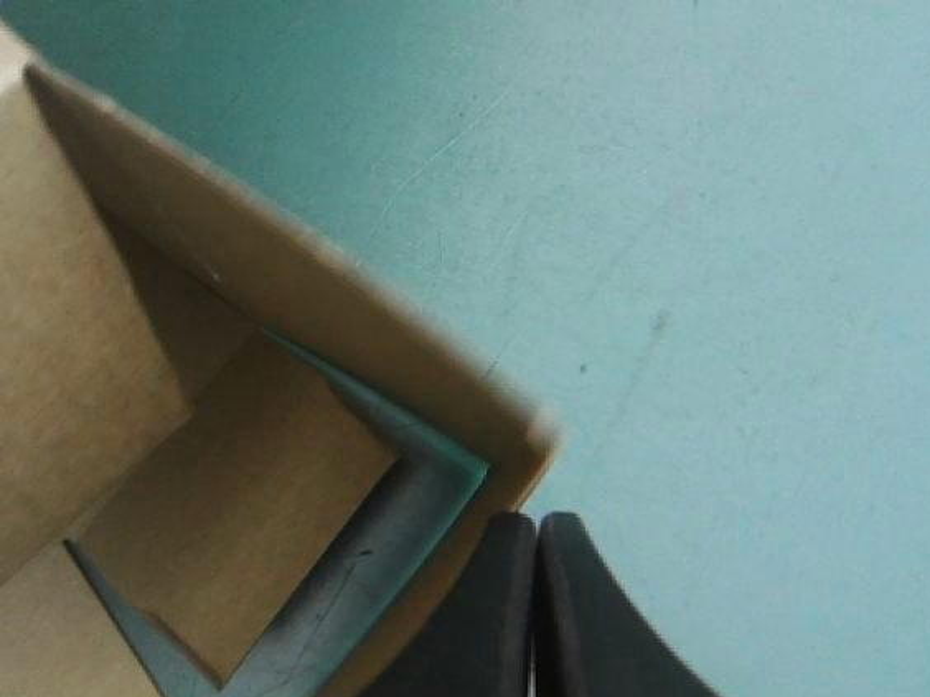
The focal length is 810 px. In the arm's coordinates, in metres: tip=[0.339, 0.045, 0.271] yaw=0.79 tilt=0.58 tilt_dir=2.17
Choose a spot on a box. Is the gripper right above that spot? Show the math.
Box: pixel (177, 444)
Where the gripper would land: (463, 544)
Offset right in the picture ~ -0.102 m
Offset up in the picture ~ 0.034 m
Picture right, in the arm's axes = (cos(yaw), sin(yaw)) = (cos(0.79), sin(0.79)) = (0.704, 0.710)
Picture up, in the arm's axes = (-sin(yaw), cos(yaw)) = (-0.710, 0.704)
Move = offset right * picture right + offset up * picture up = -0.102 * (0.704, 0.710) + 0.034 * (-0.710, 0.704) = (-0.096, -0.048) m
Goal = tip + move = (0.339, 0.045) + (-0.096, -0.048) = (0.243, -0.003) m
Distance to move = sqrt((-0.096)**2 + (-0.048)**2) = 0.107 m
Lined up (within 0.02 m)? 0.107 >= 0.02, so no
